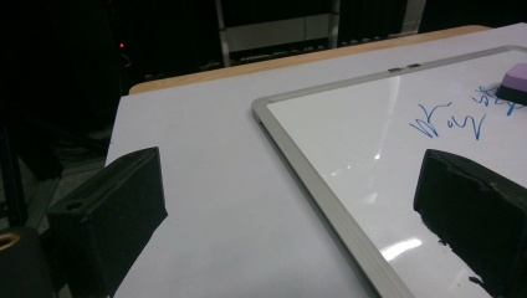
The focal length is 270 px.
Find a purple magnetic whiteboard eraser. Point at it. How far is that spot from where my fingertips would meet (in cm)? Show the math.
Where the fingertips would meet: pixel (286, 167), depth ≈ 11.4 cm
Purple magnetic whiteboard eraser: pixel (511, 92), depth ≈ 30.3 cm
Forward = object depth - fingertip depth = 30.3 - 11.4 = 18.9 cm
Right of the fingertips ≈ 27.0 cm
Down from the fingertips ≈ -7.2 cm
Straight-line distance = sqrt(forward^2 + right^2 + down^2) = sqrt(18.9^2 + 27.0^2 + (-7.2)^2) = 33.7 cm
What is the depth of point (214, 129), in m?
0.315
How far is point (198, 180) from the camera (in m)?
0.249
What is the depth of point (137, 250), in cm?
7.5
